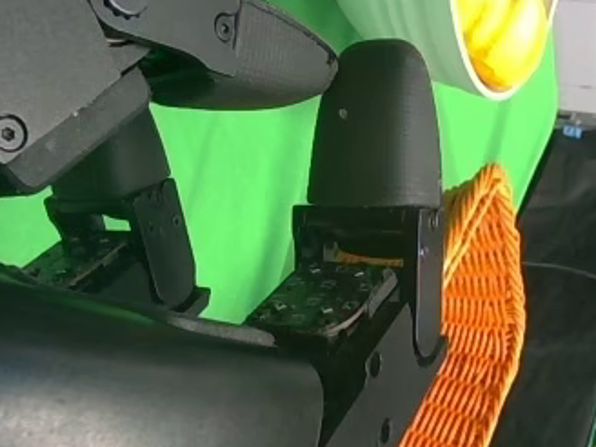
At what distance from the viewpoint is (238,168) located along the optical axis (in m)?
0.33

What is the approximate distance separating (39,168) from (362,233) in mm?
77

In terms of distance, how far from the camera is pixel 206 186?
316mm

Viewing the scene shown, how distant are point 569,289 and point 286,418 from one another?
1.06m

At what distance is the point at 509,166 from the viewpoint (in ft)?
2.23

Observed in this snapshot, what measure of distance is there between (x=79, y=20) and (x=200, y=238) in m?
0.22

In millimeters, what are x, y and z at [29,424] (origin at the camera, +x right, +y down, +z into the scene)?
(-26, 20, 71)

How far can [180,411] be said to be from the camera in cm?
8.4

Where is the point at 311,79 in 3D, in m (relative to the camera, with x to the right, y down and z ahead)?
(0.003, -0.032, 0.156)

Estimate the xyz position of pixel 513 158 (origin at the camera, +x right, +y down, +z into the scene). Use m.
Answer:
(0.213, -0.064, 0.686)

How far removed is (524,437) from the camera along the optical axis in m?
0.95

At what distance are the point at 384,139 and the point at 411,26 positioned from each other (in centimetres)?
16.7

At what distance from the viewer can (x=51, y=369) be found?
74 mm

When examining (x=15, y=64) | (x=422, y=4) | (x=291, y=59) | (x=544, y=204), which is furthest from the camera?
(x=544, y=204)

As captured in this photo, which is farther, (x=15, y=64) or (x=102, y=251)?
(x=102, y=251)

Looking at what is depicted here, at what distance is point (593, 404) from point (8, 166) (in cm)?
99.1

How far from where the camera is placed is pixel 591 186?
118.0 cm

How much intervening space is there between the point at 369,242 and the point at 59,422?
3.71 inches

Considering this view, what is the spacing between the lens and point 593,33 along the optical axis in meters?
2.44

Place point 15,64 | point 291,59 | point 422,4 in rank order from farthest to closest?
point 422,4 → point 291,59 → point 15,64

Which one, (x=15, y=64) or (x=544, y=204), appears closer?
(x=15, y=64)

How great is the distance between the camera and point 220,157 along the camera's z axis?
1.055 feet
